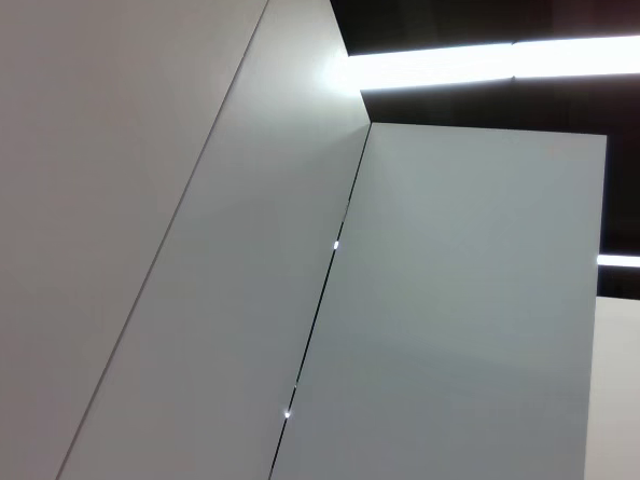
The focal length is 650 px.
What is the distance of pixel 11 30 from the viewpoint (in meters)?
0.446

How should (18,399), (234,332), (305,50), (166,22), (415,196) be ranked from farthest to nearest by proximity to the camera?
(415,196) → (305,50) → (234,332) → (166,22) → (18,399)

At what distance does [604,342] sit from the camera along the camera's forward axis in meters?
1.814

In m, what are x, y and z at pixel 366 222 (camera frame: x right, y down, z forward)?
(0.076, -0.028, 1.069)

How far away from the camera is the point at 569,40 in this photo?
277.6 cm

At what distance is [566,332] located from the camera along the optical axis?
2.913ft

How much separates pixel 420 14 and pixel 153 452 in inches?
109.95

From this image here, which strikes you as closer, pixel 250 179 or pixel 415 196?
pixel 250 179

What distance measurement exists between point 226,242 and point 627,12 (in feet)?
8.339

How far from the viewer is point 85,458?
21.28 inches

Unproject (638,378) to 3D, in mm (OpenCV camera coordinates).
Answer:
(835, 363, 1755)

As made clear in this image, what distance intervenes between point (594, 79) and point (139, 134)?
2.787 m

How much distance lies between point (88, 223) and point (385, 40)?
116.61 inches

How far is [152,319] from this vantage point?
0.614 meters

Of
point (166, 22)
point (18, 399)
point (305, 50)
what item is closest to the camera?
point (18, 399)

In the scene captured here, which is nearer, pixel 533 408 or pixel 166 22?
pixel 166 22

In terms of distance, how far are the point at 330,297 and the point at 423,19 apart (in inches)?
94.36

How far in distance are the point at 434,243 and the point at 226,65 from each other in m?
0.452

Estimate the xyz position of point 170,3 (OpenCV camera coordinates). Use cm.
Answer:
(-13.7, -21.7, 60.9)

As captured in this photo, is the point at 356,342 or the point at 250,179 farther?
the point at 356,342

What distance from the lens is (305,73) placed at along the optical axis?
905 millimetres

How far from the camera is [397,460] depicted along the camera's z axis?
2.809ft

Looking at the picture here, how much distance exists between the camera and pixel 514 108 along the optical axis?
3222 millimetres
